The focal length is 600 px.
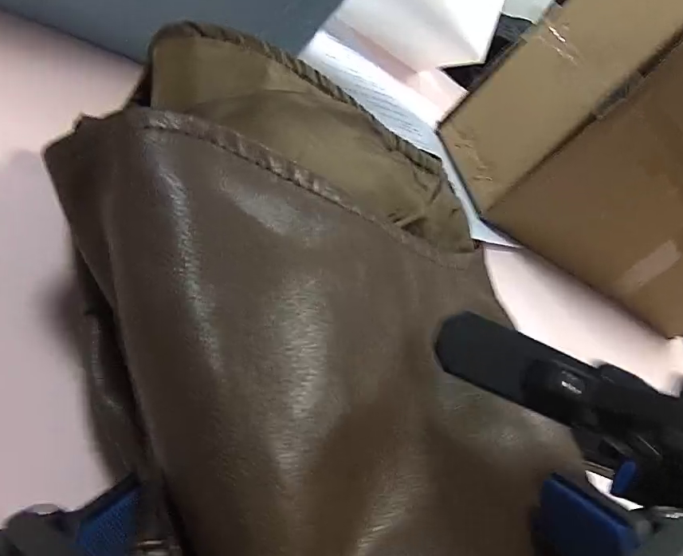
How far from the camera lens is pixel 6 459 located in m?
0.12

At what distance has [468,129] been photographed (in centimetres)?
48.9

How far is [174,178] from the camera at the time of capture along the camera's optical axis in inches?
5.02

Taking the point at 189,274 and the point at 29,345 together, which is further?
the point at 29,345

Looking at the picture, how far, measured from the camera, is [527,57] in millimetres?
457

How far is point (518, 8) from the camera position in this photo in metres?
3.78

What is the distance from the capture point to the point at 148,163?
0.414 ft

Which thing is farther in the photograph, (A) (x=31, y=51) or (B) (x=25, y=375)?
(A) (x=31, y=51)

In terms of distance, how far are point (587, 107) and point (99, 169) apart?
36.1 centimetres

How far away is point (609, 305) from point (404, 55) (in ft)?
1.08

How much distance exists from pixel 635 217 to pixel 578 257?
0.06 meters

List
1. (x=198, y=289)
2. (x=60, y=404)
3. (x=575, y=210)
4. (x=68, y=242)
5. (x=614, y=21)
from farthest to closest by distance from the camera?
(x=575, y=210), (x=614, y=21), (x=68, y=242), (x=60, y=404), (x=198, y=289)

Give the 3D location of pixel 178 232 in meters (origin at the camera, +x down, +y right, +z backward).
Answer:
(-0.010, -0.035, -0.124)

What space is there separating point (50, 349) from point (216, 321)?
0.208 feet

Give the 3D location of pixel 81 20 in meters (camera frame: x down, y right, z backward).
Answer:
(-0.127, -0.125, -0.251)

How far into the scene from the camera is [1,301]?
0.15 meters

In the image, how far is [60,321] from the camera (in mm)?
159
